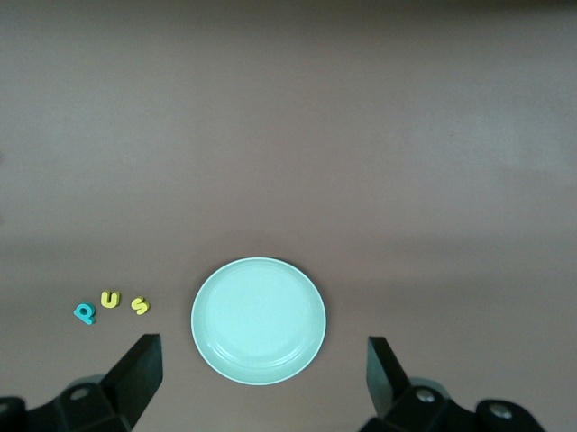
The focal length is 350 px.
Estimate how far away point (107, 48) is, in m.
0.484
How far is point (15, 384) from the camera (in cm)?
54.1
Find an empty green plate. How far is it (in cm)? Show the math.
Position in the image: (258, 321)
Opposite edges: (191, 321), (326, 321)
Size in the image = 326 - 191 = 135 px
Real size: about 19.9 cm
Distance from the camera = focal length * real size / size in the image = 350 * 19.9 / 135 = 51.6 cm
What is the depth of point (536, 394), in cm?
56.2
